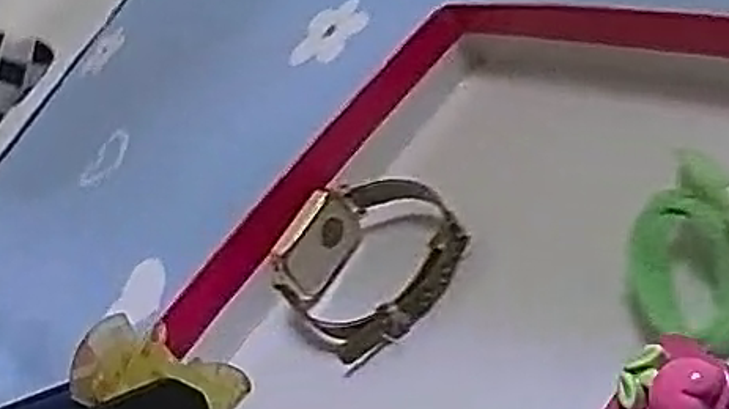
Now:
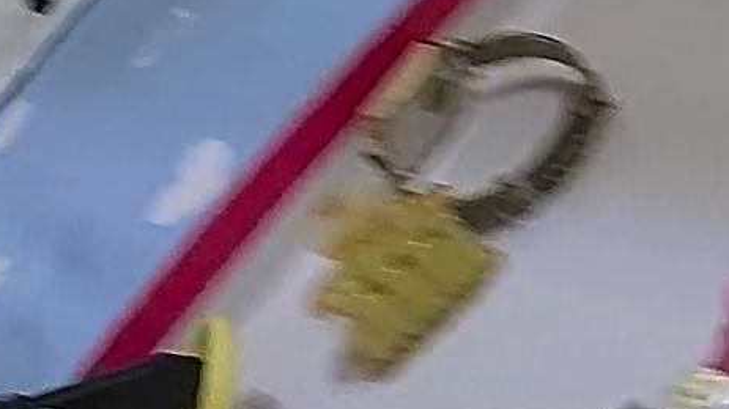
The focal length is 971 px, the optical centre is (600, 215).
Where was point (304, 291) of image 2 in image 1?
hidden
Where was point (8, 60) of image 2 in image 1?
out of view
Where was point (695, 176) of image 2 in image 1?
[527, 302]
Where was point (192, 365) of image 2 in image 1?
moved
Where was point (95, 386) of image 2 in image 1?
moved
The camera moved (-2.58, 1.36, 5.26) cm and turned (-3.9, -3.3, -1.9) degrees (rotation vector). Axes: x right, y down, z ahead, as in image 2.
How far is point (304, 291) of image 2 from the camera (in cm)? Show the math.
In image 1: hidden, so can't triangulate
Depth ≈ 24.8 cm
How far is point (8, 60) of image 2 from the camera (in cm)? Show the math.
In image 1: out of view, so can't triangulate
Depth ≈ 50.9 cm
